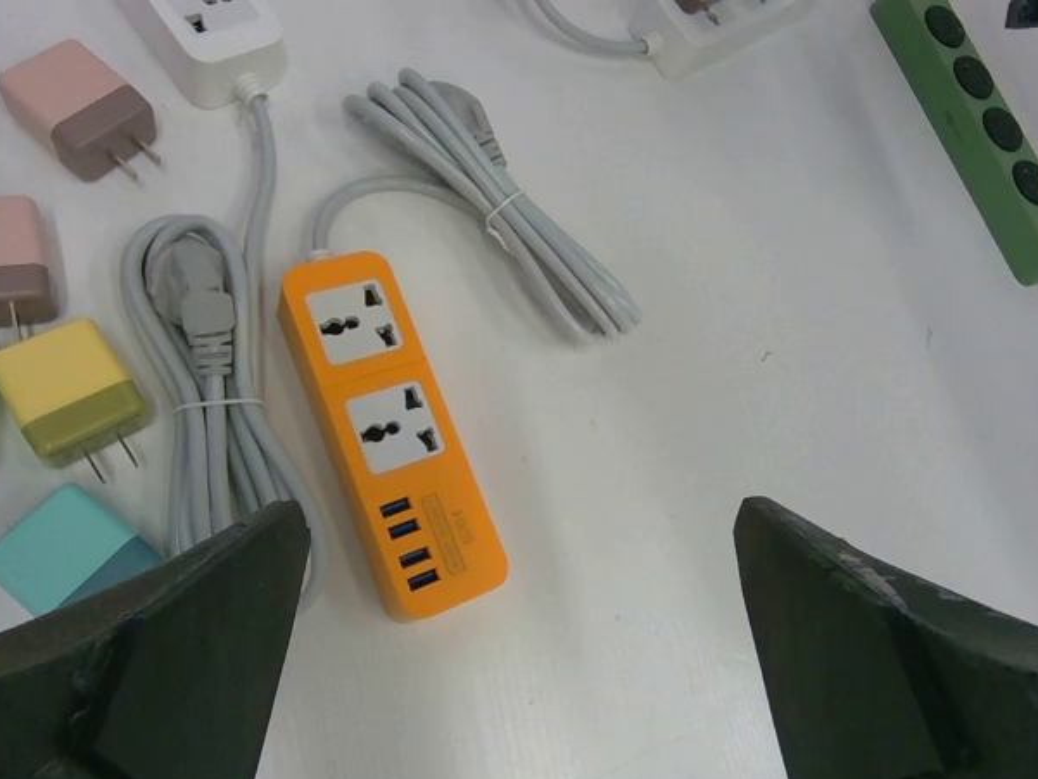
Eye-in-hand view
- I'm curious how wide the orange power strip seen at (424, 522) is. Round it. Use a full sentence.
- The true width of the orange power strip seen at (424, 522) is 5 cm.
- I want to know how far the long green power strip seen at (1019, 202) is from the camera. Round it. Use a full sentence.
- The depth of the long green power strip seen at (1019, 202) is 52 cm.
- Guess how far the orange power strip seen at (424, 522) is from the lens. Round it. Use a full sentence.
- In this image, the depth of the orange power strip seen at (424, 522) is roughly 30 cm.
- Compute the real length of the orange power strip seen at (424, 522). Round it. Use a full sentence.
- Measured along its longest side, the orange power strip seen at (424, 522) is about 16 cm.
- Q: distance between the long green power strip seen at (1019, 202) and the orange power strip seen at (424, 522)? Round it. Use a full sentence.
- A string stretched from the long green power strip seen at (1019, 202) to the orange power strip seen at (424, 522) would measure 48 cm.
